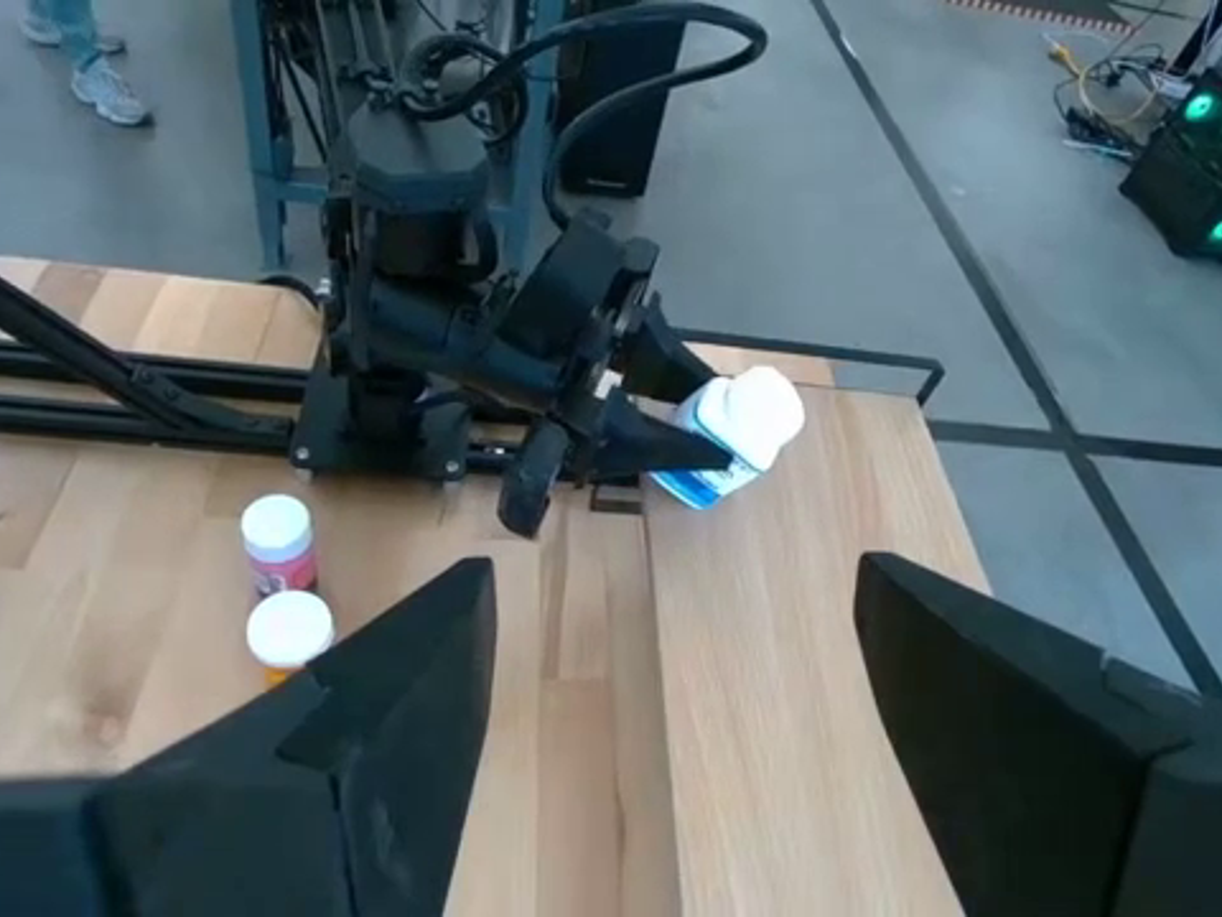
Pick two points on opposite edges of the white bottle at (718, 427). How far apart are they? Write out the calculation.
Actual size ≈ 5.3 cm
Opposite edges: (689, 398), (763, 471)
Apparent size = √((763 − 689)² + (471 − 398)²) = 104 px
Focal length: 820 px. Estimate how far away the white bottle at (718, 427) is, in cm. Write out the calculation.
Distance from the camera = focal length × actual size / apparent size = 820 × 5.3 / 104 = 41.8 cm
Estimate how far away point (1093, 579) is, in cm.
155.0
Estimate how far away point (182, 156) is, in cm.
197.2
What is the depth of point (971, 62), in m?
3.246
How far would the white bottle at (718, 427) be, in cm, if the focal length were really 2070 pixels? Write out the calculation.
Distance from the camera = focal length × actual size / apparent size = 2070 × 5.3 / 104 = 105.5 cm
